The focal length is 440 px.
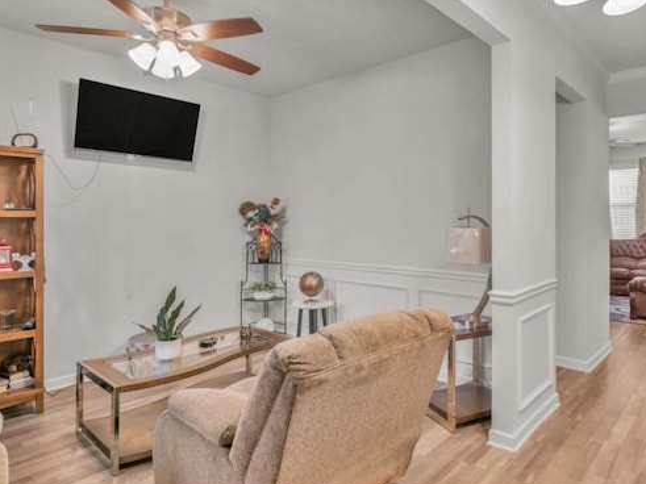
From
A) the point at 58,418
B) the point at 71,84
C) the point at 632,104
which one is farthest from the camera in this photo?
the point at 632,104

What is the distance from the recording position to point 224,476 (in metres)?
1.54

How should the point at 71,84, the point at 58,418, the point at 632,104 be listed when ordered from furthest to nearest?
the point at 632,104 → the point at 71,84 → the point at 58,418

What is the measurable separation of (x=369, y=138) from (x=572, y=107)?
1740mm

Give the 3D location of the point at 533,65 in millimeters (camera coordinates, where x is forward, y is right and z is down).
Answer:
(2739, 1313, -1107)

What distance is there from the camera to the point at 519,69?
257cm

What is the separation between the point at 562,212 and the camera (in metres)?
3.91

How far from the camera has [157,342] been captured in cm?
269

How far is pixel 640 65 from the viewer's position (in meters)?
3.84

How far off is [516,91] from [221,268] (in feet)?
10.3

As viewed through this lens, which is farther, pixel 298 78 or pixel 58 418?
pixel 298 78

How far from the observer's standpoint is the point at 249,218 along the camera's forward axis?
4634 mm

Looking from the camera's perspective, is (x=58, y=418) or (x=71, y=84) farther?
(x=71, y=84)

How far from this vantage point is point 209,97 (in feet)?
14.1

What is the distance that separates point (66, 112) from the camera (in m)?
3.39

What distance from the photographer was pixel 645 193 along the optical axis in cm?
803

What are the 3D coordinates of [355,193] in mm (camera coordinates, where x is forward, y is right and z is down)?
(4145, 308, -458)

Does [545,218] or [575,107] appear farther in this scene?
[575,107]

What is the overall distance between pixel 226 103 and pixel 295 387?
149 inches

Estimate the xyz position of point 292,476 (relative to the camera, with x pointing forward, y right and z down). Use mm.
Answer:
(1459, -100, 767)

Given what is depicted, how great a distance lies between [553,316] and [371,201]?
1.72 metres

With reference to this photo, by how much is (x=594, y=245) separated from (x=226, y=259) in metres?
3.46

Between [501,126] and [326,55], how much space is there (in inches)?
68.2
